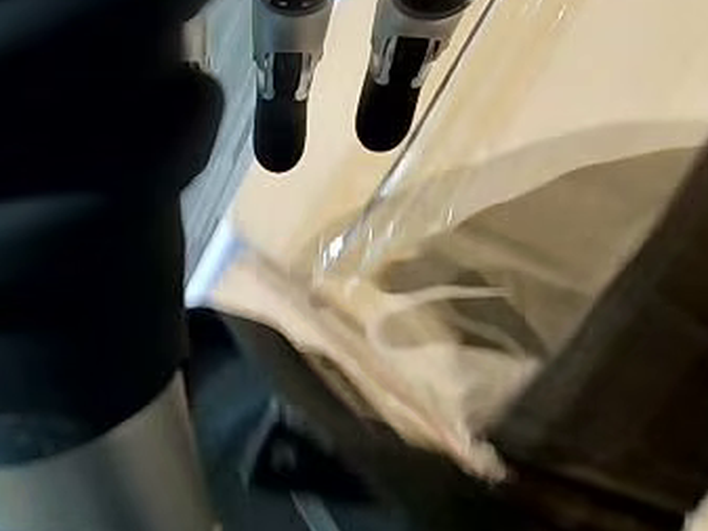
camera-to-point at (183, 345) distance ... 0.085 m
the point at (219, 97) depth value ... 0.073 m
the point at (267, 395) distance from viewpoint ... 0.202 m
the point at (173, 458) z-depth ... 0.089 m
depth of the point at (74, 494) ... 0.079 m
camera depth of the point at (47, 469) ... 0.075 m
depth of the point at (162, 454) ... 0.086 m
